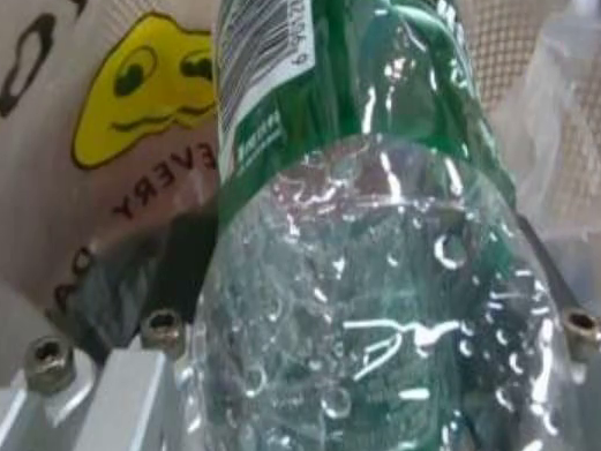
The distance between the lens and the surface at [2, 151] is 202 millimetres.
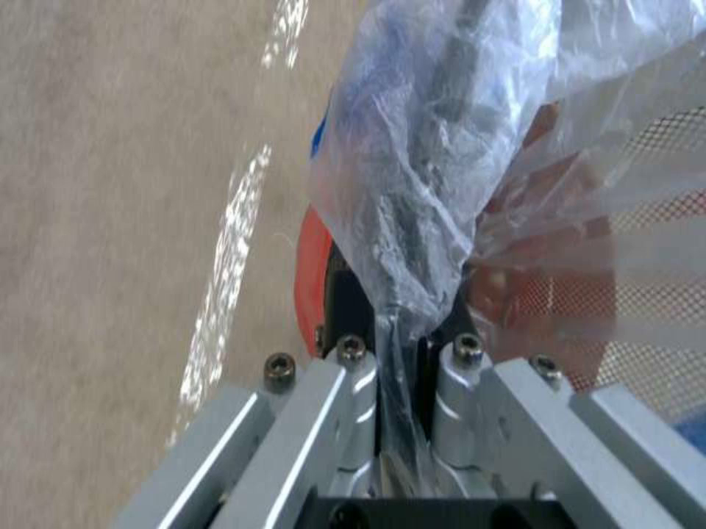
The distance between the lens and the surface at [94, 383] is 418 millimetres.
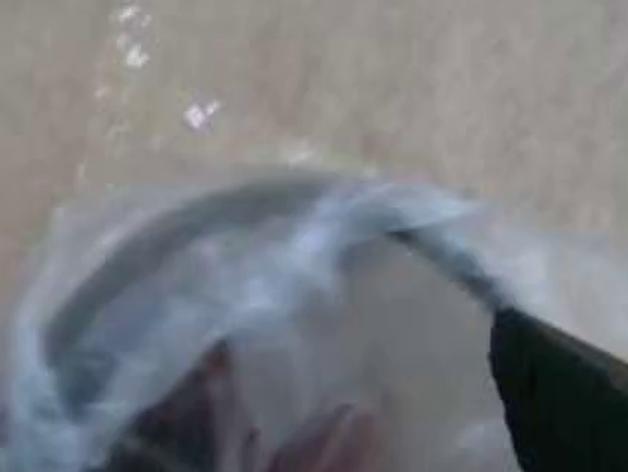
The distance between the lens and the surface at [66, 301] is 213 millimetres.
